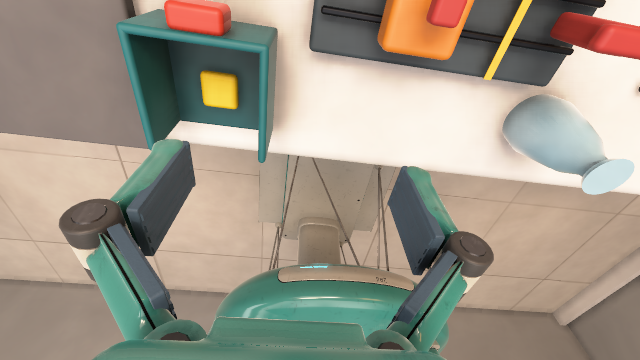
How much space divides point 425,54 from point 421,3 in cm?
3.0

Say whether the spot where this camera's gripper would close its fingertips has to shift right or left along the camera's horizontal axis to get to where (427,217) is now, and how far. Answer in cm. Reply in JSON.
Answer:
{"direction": "right", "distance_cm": 5.2}

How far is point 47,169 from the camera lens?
1.214m

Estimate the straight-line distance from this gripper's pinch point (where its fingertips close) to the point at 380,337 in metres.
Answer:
0.083

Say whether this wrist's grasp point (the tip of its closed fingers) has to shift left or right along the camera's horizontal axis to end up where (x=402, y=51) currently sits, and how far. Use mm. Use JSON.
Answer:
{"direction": "right", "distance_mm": 64}

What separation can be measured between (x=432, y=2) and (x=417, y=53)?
1.37 inches

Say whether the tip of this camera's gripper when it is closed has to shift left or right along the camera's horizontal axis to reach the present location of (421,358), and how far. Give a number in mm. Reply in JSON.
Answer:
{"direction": "right", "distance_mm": 31}

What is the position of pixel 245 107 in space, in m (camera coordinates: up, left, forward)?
(0.065, 0.067, 0.253)

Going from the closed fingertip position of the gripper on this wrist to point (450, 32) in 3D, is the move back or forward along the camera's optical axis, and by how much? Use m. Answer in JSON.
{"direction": "forward", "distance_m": 0.039}

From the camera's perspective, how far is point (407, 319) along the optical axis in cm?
7.8

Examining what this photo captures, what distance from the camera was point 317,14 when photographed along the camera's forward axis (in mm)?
198

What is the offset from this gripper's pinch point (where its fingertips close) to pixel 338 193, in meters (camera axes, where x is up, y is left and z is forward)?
(-0.053, -0.079, 0.901)

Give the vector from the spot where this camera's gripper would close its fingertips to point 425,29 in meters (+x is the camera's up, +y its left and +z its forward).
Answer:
(0.090, -0.076, 0.038)

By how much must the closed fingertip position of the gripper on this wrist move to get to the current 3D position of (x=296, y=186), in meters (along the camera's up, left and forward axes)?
(-0.026, 0.074, 0.877)

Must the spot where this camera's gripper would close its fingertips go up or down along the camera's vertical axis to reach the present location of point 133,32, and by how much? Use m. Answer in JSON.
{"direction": "up", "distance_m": 0.084}

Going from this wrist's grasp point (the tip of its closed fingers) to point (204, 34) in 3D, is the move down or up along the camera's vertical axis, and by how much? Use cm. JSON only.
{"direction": "up", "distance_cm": 8.5}

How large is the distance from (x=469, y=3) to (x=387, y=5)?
0.048 meters

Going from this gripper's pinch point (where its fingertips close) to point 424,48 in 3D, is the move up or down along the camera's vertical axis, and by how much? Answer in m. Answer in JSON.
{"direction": "up", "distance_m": 0.081}

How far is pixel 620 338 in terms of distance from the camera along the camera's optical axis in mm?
1710

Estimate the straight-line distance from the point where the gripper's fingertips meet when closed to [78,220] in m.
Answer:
0.082
